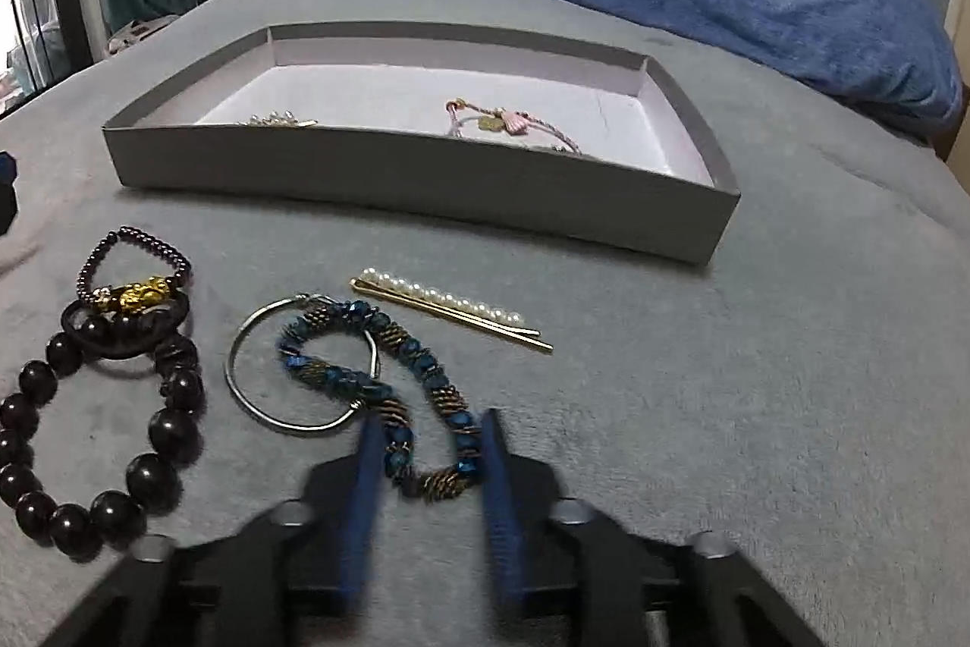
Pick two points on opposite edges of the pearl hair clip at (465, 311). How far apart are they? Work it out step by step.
Physical size ≈ 6.4 cm
Opposite edges: (356, 276), (540, 335)
Size in the image = √((540 − 356)² + (335 − 276)²) = 193 px
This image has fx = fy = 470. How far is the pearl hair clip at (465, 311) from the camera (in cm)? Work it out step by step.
Depth = focal length × physical size / size in the image = 470 × 6.4 / 193 = 15.6 cm
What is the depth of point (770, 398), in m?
0.13
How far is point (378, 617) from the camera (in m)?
0.09
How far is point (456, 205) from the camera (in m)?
0.18
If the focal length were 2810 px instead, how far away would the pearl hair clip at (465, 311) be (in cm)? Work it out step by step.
Depth = focal length × physical size / size in the image = 2810 × 6.4 / 193 = 93.2 cm
